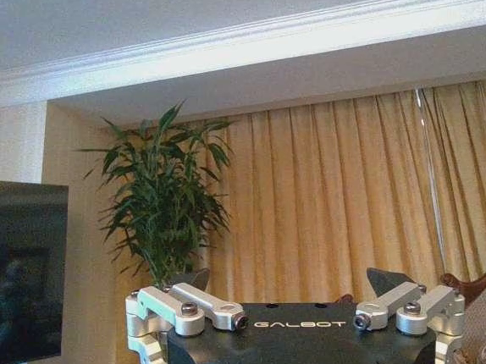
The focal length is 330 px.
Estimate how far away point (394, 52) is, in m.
1.957
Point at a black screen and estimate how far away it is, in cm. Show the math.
Position in the image: (30, 270)
Edges: (34, 184), (34, 360)
Size in pixels = 360 - 184 = 176 px
True size ~ 93.6 cm
Distance = focal length * true size / size in pixels = 330 * 93.6 / 176 = 175.5 cm
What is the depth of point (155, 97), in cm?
227.1
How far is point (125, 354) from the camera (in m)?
2.400
